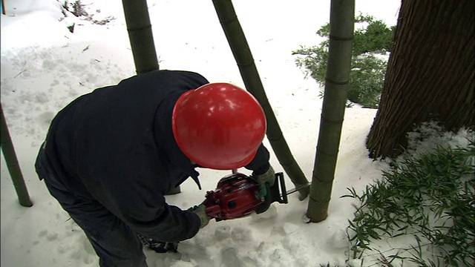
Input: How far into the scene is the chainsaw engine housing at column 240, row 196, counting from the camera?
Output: That's 1.54 m.
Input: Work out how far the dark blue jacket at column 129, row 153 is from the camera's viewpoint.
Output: That's 1.19 m.
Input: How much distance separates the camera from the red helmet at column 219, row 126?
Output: Estimated at 1.16 m.
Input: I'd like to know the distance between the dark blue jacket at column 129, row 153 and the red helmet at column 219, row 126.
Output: That's roughly 0.24 m.
